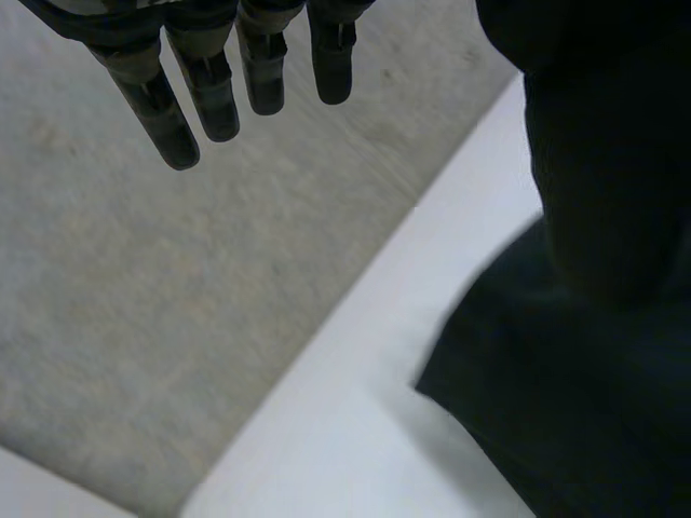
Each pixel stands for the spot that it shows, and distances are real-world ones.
Quick check: how far is the spot at pixel [459, 90] from the spot at pixel [215, 502]?
About 64 cm.
If I drew a straight line from the spot at pixel [218, 148] to the spot at pixel [471, 179], how long would it be?
About 32 cm.
Estimate the camera's range to the spot at pixel [378, 144].
About 59 cm.
Please compute the straight-line distance between the spot at pixel [260, 316] and the spot at pixel [378, 144].
About 29 cm.
In this image, which is closer: the spot at pixel [471, 179] or the spot at pixel [459, 90]?
The spot at pixel [471, 179].
From the camera, how far is the spot at pixel [260, 316]?
About 57 cm.
